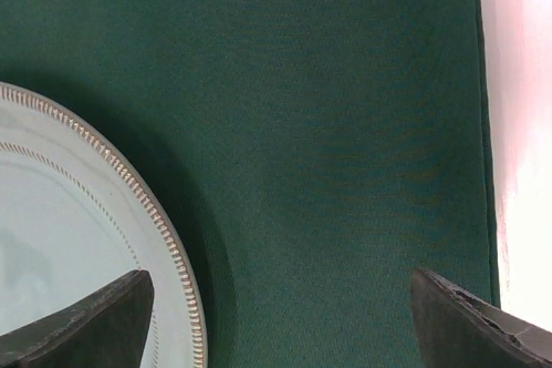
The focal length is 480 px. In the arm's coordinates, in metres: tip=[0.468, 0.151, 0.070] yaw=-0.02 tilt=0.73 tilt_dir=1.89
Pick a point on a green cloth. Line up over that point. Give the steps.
Green cloth: pixel (273, 75)
Spot straight below the gripper: (314, 241)
Error right in the image ≈ -0.016 m
Error up in the image ≈ 0.065 m
Image right, in the arm's axes = (cos(yaw), sin(yaw)) = (cos(-0.02), sin(-0.02)) = (1.000, -0.020)
Image up, in the arm's axes = (-sin(yaw), cos(yaw)) = (0.020, 1.000)
Move = error right × image right + error up × image up = -0.016 × (1.000, -0.020) + 0.065 × (0.020, 1.000) = (-0.015, 0.065) m
Goal = tip + move = (0.468, 0.151) + (-0.015, 0.065) = (0.453, 0.216) m
Distance to move = √((-0.015)² + 0.065²) = 0.067 m
Lined up to begin with (within 0.02 m)? 0.067 ≥ 0.02, so no
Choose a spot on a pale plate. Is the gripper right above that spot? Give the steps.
Pale plate: pixel (0, 212)
Spot straight below the gripper: (314, 241)
Error right in the image ≈ -0.157 m
Error up in the image ≈ 0.005 m
Image right, in the arm's axes = (cos(yaw), sin(yaw)) = (cos(-0.02), sin(-0.02)) = (1.000, -0.020)
Image up, in the arm's axes = (-sin(yaw), cos(yaw)) = (0.020, 1.000)
Move = error right × image right + error up × image up = -0.157 × (1.000, -0.020) + 0.005 × (0.020, 1.000) = (-0.157, 0.008) m
Goal = tip + move = (0.468, 0.151) + (-0.157, 0.008) = (0.311, 0.159) m
Distance to move = √((-0.157)² + 0.008²) = 0.157 m
Lined up (within 0.02 m)? 0.157 ≥ 0.02, so no
